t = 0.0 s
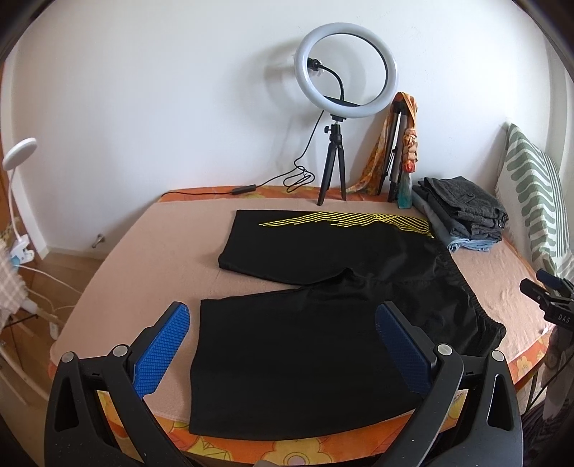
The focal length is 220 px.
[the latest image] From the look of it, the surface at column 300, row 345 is 232 mm from the camera.
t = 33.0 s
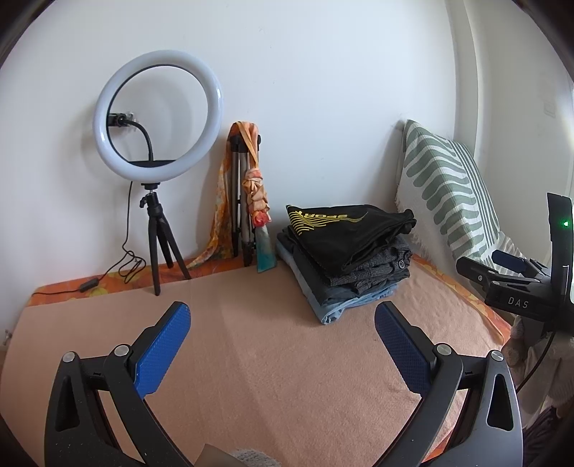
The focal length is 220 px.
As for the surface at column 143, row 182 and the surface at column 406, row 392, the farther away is the surface at column 143, row 182.
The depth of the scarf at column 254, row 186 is 405 mm.
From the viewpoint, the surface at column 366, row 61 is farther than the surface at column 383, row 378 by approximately 209 mm.
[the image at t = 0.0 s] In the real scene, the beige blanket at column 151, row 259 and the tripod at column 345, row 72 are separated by 612 mm, point to point.
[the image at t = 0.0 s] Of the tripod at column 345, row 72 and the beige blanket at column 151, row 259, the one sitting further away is the tripod.
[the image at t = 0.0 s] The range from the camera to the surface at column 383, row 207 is 531 mm.
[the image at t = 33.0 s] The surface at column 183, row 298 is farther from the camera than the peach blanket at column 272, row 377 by 114 mm.
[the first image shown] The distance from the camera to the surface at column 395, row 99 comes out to 438 mm.
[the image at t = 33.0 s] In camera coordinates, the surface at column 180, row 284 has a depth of 413 mm.
